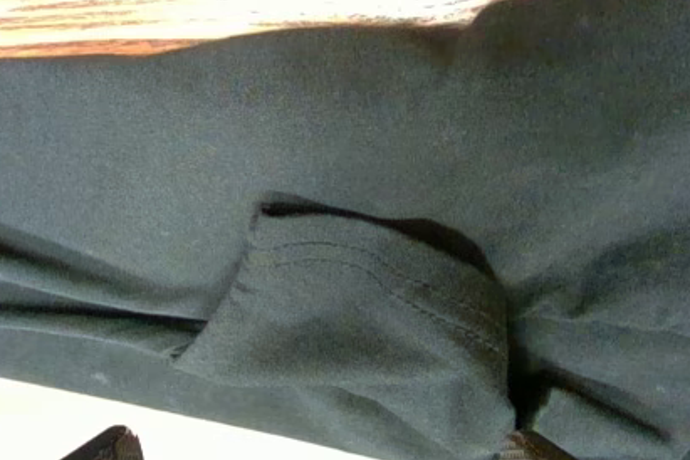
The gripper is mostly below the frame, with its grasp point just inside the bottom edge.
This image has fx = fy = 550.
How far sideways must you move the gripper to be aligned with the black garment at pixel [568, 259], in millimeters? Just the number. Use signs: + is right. +72
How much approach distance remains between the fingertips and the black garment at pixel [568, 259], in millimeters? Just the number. 73
